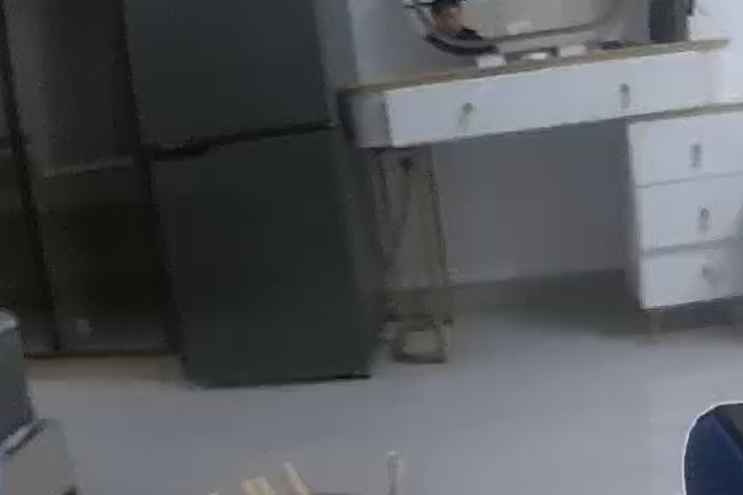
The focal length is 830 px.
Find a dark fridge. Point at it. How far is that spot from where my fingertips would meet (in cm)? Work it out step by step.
Where the fingertips would meet: at (352, 396), depth ≈ 12.9 cm
Dark fridge: at (239, 26), depth ≈ 194.4 cm
Ahead = object depth − fingertip depth = 194.4 − 12.9 = 181.5 cm
Right of the fingertips ≈ -25.5 cm
Down from the fingertips ≈ -37.5 cm
Straight-line distance = √(ahead² + right² + down²) = √(181.5² + (-25.5)² + (-37.5)²) = 187.1 cm
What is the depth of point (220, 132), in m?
1.98
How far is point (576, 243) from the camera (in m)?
2.44
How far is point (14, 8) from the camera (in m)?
2.18
